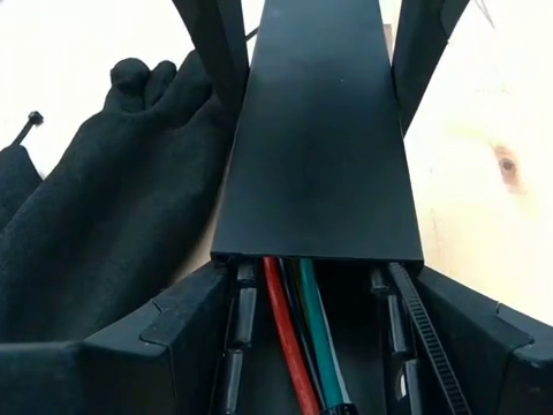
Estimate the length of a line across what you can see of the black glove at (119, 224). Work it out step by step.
Real size ≈ 6.6 cm
Edge pixels: (48, 175), (180, 266)
Size in pixels = √((180 - 48)² + (266 - 175)²) = 160 px
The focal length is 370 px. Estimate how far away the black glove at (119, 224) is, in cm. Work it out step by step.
Distance = focal length · real size / size in pixels = 370 · 6.6 / 160 = 15.3 cm
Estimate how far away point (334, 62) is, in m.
0.135
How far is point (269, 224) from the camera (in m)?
0.101
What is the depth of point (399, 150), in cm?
11.2
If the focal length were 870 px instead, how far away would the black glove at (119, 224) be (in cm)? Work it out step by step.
Distance = focal length · real size / size in pixels = 870 · 6.6 / 160 = 35.9 cm
